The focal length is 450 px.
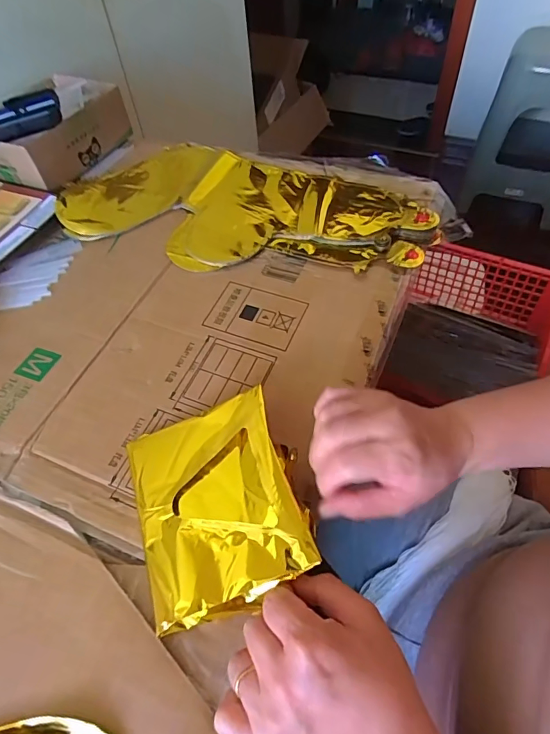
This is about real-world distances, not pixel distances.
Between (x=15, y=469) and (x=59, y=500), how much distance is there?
50 millimetres

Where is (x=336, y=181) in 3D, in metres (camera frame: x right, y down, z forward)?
(0.079, -0.239, 0.574)

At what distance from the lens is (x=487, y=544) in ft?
1.282

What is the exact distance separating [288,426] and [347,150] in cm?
231.9

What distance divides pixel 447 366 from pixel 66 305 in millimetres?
524

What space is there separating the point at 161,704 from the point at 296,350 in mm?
282

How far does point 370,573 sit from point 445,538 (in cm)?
9.2

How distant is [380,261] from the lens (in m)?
0.484

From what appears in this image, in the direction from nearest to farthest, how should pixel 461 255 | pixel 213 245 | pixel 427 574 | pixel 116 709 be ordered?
1. pixel 116 709
2. pixel 427 574
3. pixel 213 245
4. pixel 461 255

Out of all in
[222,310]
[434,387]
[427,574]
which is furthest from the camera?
[434,387]

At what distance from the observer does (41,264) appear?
0.516 meters

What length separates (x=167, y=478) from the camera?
0.334 m

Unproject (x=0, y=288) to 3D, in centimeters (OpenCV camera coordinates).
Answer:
(-30.3, -8.7, 49.5)

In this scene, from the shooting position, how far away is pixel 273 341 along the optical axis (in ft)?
1.409

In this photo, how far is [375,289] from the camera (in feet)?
1.533

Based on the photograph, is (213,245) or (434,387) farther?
(434,387)

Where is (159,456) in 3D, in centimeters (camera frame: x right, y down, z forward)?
(-9.0, 7.0, 34.8)

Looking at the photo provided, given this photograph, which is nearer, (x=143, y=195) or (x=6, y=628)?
(x=6, y=628)

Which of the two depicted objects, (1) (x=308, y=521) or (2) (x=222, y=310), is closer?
(1) (x=308, y=521)

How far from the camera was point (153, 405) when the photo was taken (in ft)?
1.288

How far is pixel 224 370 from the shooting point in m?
0.413

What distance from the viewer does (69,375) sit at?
41.7cm

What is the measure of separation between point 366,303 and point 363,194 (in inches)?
7.18
